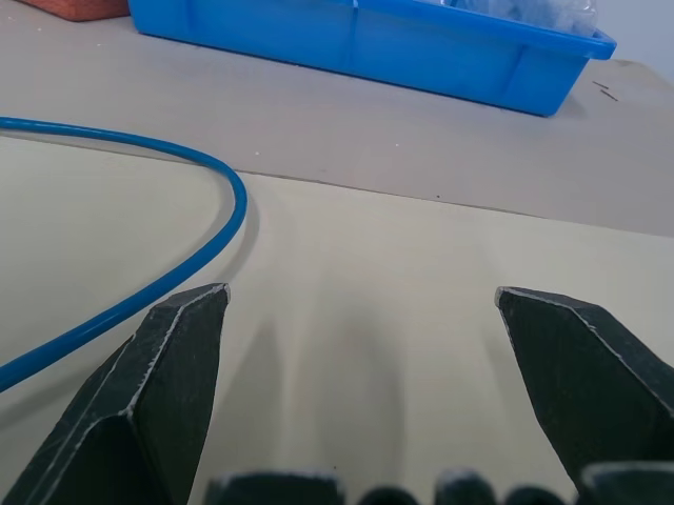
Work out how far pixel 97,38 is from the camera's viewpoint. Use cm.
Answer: 28.6 cm.
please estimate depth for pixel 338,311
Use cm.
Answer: 13.6 cm.
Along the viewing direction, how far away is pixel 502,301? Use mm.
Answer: 98 mm.
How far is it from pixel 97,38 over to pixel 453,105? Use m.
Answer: 0.256 m.
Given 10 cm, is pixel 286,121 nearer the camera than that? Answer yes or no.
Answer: No.
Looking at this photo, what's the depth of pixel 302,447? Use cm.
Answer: 10.3 cm.
